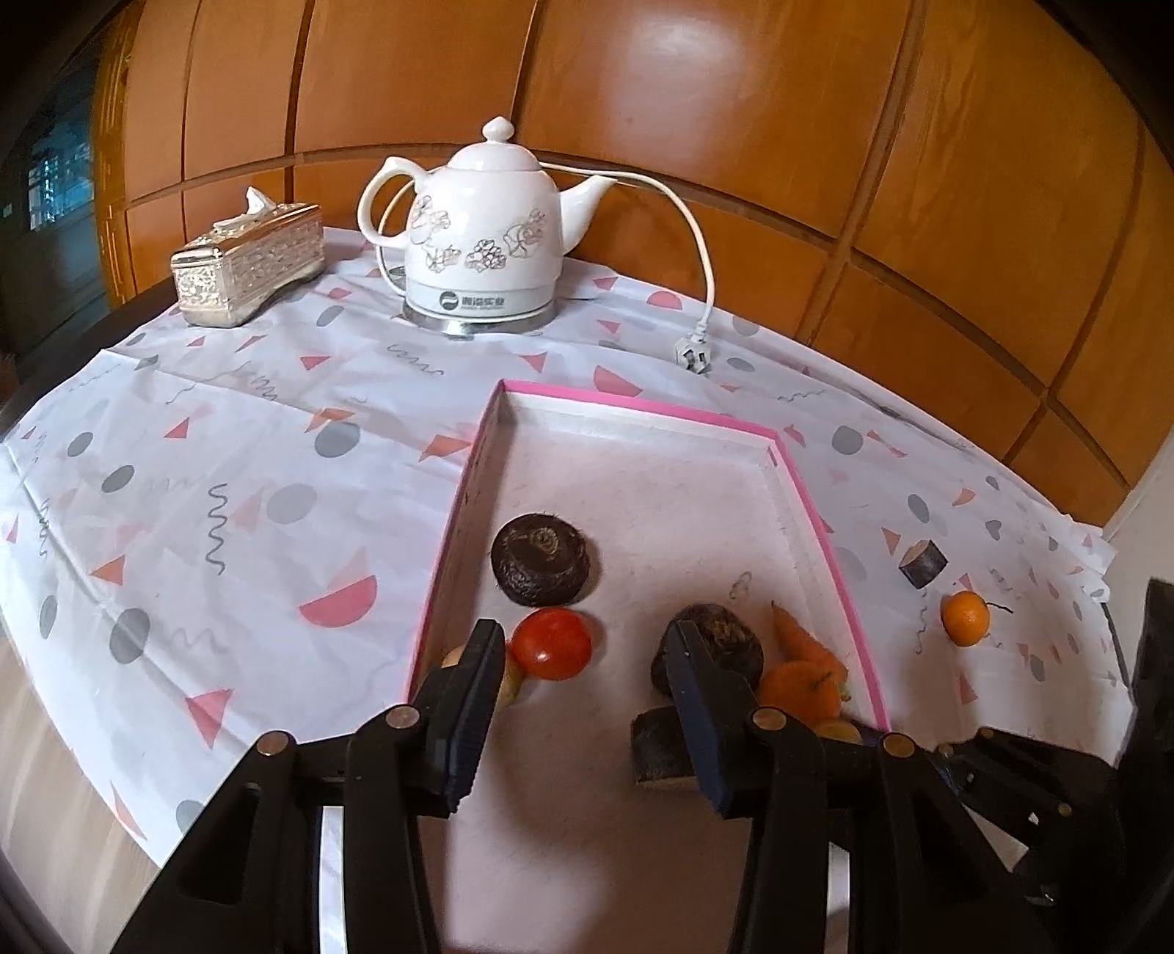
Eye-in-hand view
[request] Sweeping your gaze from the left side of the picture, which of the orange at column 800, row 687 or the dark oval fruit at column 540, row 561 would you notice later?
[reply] the orange
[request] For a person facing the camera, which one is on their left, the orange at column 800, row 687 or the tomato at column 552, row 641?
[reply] the orange
